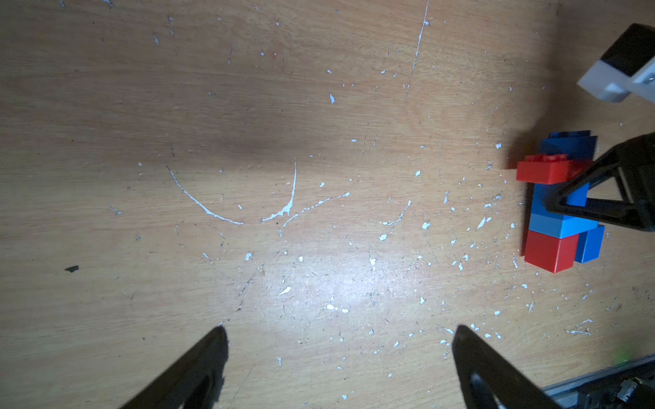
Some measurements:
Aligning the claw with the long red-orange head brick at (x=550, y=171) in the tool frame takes 0.208 m to the right and 0.017 m up.
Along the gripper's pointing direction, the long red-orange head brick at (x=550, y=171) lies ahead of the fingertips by 0.145 m.
